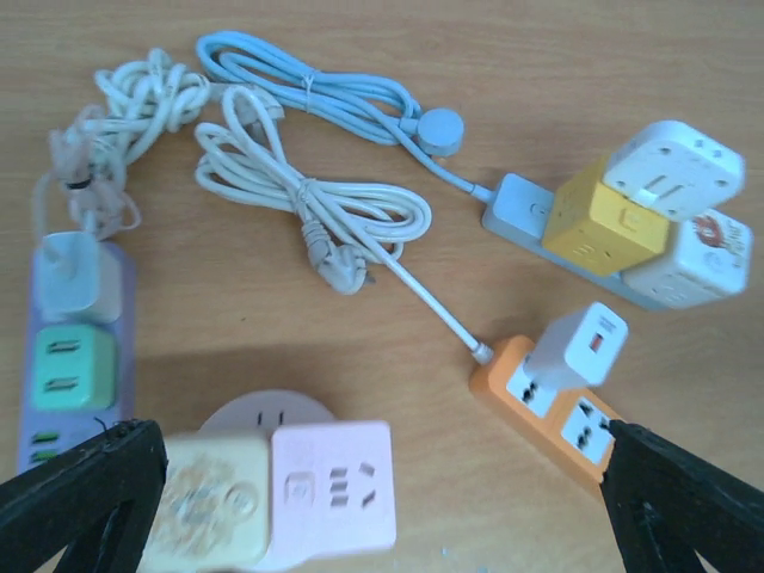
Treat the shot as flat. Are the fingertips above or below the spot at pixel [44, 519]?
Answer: Above
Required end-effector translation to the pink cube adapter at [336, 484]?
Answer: Left 2.2 centimetres, down 11.3 centimetres and forward 8.8 centimetres
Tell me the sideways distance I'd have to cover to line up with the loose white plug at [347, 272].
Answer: Left 2.5 centimetres
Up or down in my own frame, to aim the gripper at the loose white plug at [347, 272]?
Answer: Down
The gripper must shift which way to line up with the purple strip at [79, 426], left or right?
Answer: Left
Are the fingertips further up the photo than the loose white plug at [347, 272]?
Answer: No
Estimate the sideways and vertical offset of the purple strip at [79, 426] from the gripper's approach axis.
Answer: Left 16.8 centimetres and down 11.1 centimetres
